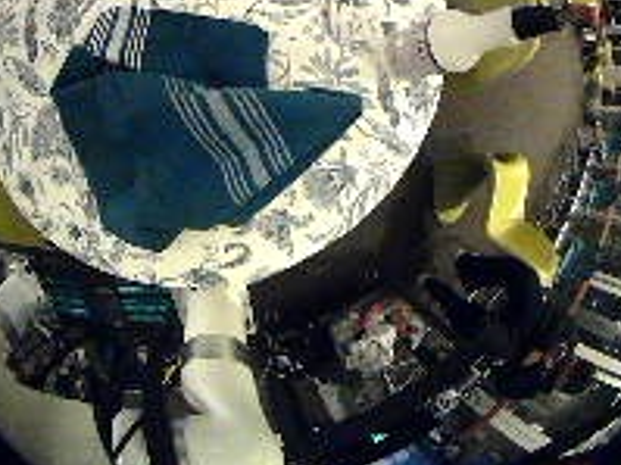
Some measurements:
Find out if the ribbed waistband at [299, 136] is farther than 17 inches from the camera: I don't see the ribbed waistband anywhere in the frame.
what depth is the dark teal cloth at [195, 126] at
Reply in plain English. The estimated depth of the dark teal cloth at [195, 126] from the camera is 7.0 inches.
Estimate the distance that separates the point at [294, 14] and the point at [379, 232]. Reply in plain English. The direct distance between the point at [294, 14] and the point at [379, 232] works out to 64.1 inches.
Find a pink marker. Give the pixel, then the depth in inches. There isn't a pink marker in this view.
